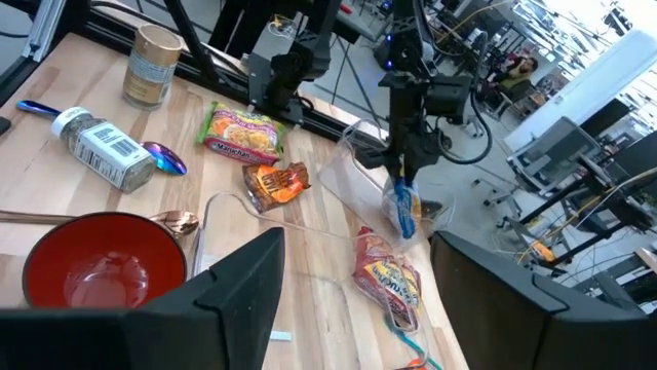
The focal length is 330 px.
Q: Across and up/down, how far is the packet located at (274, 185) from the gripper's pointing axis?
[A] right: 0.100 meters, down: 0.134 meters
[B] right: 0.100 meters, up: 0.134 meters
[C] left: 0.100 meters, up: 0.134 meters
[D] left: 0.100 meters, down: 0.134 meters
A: [D]
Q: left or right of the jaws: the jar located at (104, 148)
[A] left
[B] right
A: [A]
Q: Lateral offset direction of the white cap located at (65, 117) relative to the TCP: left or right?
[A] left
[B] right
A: [A]
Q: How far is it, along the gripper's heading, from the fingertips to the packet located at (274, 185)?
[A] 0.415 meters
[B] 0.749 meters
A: [A]
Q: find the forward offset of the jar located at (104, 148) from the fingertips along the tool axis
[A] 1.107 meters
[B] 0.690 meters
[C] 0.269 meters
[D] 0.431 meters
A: [C]
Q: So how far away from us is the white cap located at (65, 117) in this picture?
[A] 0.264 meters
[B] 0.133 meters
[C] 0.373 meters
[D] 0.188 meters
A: [C]
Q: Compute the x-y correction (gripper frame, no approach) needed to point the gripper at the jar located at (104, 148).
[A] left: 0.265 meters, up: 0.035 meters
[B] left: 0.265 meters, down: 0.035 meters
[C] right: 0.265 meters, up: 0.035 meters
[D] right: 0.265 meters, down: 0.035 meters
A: [B]
